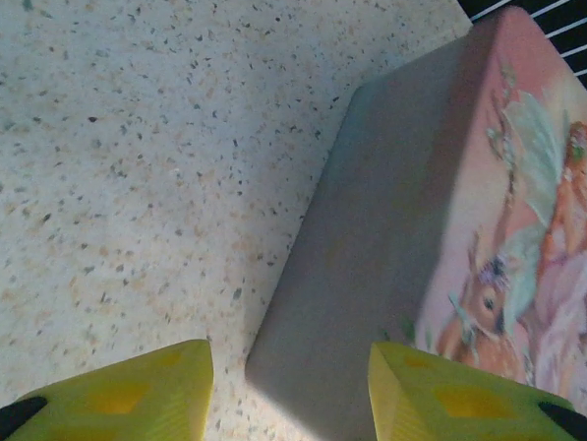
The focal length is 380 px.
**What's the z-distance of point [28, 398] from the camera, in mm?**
Somewhere near 64 mm.

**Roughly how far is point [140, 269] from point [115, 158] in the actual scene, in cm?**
roughly 4.5 cm

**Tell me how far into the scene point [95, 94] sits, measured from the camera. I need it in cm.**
About 14.5 cm from the camera.

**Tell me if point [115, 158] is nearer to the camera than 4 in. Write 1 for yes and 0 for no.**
0

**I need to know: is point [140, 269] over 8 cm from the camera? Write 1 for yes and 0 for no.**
1

